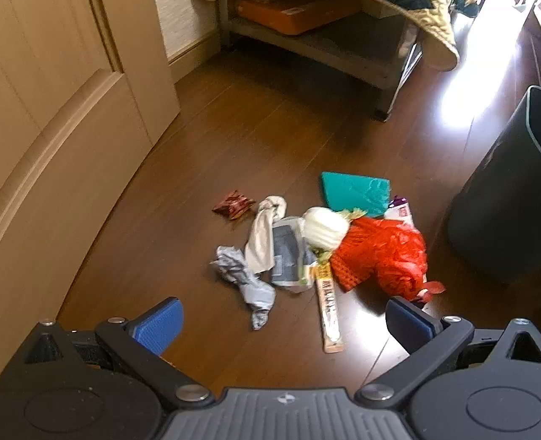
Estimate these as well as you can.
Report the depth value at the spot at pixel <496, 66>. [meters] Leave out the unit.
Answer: 0.921
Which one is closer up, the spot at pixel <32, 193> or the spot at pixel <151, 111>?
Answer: spot at pixel <32, 193>
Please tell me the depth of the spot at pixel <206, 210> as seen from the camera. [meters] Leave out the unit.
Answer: 0.564
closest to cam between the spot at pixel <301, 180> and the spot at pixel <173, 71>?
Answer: spot at pixel <301, 180>
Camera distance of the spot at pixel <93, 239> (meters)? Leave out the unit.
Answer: 0.514
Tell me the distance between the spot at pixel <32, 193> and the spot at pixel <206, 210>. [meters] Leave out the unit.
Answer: 0.311
